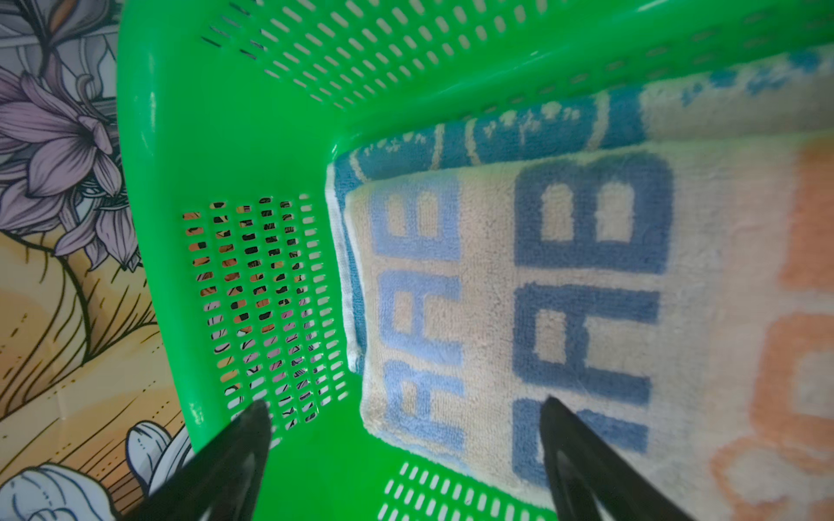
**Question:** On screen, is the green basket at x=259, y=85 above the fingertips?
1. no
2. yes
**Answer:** 2.

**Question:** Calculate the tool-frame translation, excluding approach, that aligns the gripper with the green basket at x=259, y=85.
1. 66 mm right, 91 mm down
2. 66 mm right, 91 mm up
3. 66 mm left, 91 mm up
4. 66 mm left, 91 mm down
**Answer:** 3.

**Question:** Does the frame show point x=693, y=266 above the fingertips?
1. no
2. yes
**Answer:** 2.

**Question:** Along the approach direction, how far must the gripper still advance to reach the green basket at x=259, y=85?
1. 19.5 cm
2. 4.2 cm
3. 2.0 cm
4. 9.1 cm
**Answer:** 4.

